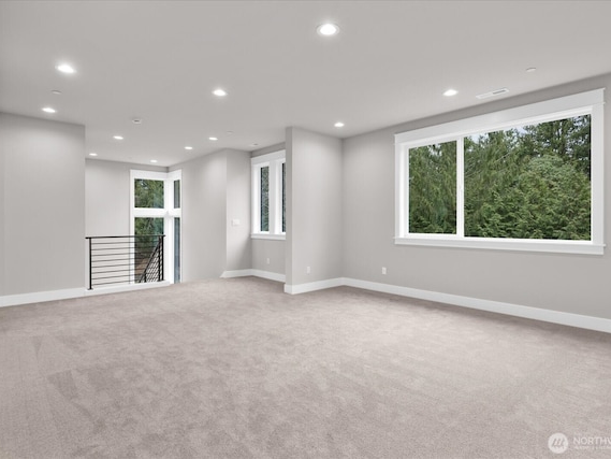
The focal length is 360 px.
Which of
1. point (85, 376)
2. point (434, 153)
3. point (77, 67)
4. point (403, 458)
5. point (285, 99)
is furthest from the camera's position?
point (434, 153)

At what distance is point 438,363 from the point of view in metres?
2.95

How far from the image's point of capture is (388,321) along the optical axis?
4.16 m

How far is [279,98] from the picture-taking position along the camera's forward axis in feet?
14.6

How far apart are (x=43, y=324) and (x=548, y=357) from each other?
199 inches

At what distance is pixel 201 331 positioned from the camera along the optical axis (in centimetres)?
380

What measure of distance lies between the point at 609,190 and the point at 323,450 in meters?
3.85

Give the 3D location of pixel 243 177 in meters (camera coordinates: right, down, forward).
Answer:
(-1.32, -1.09, 7.69)

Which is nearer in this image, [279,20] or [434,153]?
[279,20]

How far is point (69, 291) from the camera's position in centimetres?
539

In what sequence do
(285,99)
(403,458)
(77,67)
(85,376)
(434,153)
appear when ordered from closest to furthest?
(403,458), (85,376), (77,67), (285,99), (434,153)

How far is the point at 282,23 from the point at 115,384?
2918mm

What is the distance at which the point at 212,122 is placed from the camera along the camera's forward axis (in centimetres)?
549

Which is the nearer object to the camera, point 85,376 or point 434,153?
point 85,376

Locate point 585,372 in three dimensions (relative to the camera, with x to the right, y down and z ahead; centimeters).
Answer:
(214, 109, 279)

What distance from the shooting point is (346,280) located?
6.47 metres

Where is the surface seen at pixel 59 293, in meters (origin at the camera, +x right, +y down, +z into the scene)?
(-3.60, 0.94, 5.31)

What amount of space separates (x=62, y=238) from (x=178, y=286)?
1902 millimetres

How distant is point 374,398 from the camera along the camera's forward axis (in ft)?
7.80

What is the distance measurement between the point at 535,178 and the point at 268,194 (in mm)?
4664

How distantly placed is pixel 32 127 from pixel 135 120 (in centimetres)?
138

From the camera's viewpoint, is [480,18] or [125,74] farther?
[125,74]

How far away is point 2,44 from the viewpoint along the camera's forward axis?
3.05 m
